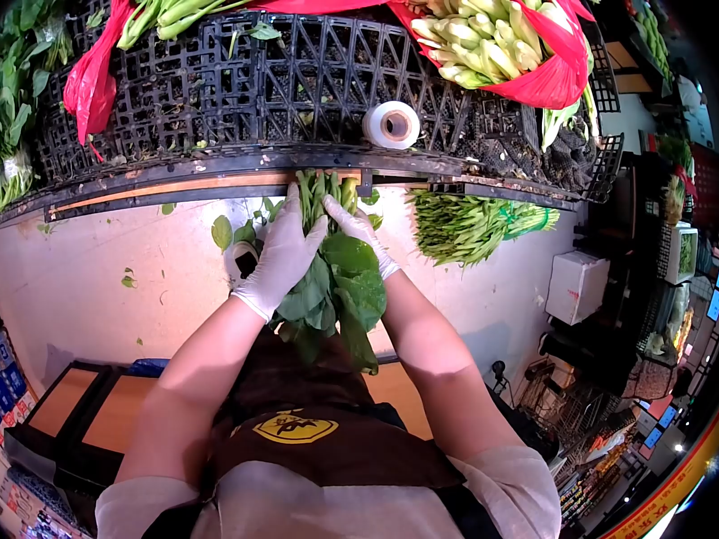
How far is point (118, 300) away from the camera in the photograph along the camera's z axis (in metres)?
0.902

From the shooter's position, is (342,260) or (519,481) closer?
(519,481)

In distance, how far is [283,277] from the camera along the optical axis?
323 millimetres

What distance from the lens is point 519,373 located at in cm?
186.7

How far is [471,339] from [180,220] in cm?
176.9

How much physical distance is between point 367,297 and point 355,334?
53 millimetres

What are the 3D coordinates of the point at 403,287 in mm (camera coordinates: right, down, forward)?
(59, 24, 370)

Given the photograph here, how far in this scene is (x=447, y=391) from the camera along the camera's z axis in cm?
29.5

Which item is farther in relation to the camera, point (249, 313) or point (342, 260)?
point (342, 260)

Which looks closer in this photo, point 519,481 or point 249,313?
point 519,481

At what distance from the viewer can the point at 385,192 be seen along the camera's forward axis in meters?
1.173

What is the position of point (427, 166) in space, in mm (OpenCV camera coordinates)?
(103, -154, 386)

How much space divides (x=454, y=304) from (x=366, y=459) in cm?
139.7

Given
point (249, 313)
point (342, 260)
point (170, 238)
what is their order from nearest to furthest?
point (249, 313) → point (342, 260) → point (170, 238)

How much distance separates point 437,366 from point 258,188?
18.10 inches

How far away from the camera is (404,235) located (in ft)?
4.105

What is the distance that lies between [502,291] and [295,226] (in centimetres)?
156.1

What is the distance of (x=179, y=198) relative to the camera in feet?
1.551

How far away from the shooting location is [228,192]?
503mm

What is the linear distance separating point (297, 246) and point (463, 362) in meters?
0.252

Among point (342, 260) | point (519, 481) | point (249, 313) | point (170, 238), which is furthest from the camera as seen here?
point (170, 238)

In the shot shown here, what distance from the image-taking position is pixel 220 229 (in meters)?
1.009

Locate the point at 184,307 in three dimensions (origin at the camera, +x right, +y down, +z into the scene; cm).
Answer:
(-76.6, 16.7, 103.3)
